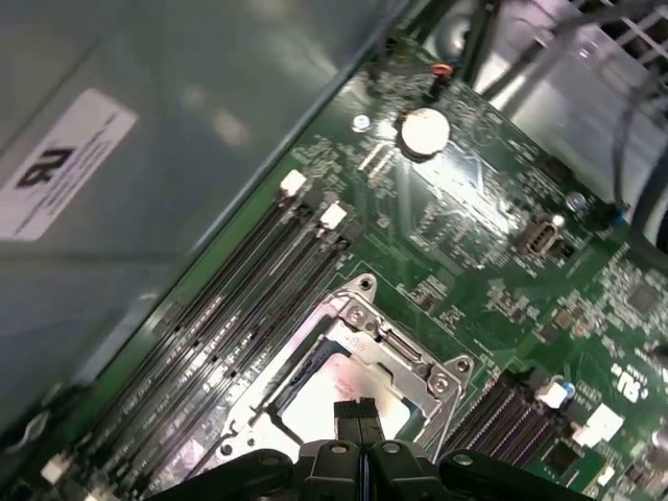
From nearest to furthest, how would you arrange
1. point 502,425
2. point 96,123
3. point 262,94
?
point 96,123 → point 262,94 → point 502,425

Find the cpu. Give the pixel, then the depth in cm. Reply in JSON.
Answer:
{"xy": [310, 405], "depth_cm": 17.2}

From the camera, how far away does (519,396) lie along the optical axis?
0.573 feet

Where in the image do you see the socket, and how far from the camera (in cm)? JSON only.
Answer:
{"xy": [406, 354], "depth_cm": 17.4}

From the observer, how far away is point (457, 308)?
18.1cm

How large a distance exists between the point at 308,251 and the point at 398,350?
5.6 centimetres

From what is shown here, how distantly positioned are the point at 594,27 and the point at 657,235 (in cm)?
10.0

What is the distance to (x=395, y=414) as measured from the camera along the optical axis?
17.3cm

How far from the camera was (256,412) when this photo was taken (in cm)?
17.7

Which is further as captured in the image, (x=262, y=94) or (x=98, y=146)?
(x=262, y=94)

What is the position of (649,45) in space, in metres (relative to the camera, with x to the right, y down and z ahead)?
(0.139, -0.091, 0.179)

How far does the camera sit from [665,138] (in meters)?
0.20

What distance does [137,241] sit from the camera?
0.390 ft

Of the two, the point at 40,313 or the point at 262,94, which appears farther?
the point at 262,94

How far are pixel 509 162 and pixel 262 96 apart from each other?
0.380 feet

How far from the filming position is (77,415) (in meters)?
0.18

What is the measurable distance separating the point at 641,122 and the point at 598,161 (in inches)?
1.12

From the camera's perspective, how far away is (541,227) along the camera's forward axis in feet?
0.56

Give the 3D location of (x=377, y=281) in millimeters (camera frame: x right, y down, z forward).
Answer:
(20, 11, 180)
